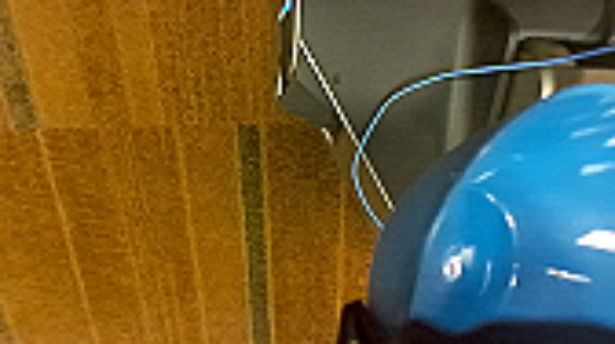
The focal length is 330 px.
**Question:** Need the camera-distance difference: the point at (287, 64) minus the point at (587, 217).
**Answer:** Depth-wise, the point at (287, 64) exceeds the point at (587, 217) by 22.4 centimeters.

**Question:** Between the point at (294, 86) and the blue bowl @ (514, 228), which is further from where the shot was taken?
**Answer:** In terms of distance to the camera, between the blue bowl @ (514, 228) and the point at (294, 86) the larger belongs to the point at (294, 86).

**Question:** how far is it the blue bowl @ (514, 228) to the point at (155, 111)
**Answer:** The Euclidean distance from the blue bowl @ (514, 228) to the point at (155, 111) measures 67.4 centimeters.

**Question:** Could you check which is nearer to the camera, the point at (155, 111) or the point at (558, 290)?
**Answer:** Looking at the point at (155, 111) and the point at (558, 290), the camera sits closer to the point at (558, 290).

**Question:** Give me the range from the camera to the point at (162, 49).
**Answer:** The depth of the point at (162, 49) is 64.4 centimeters.

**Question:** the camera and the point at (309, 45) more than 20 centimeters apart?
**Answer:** yes

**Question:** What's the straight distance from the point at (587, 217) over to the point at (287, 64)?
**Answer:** The distance of the point at (587, 217) from the point at (287, 64) is about 31.7 centimeters.

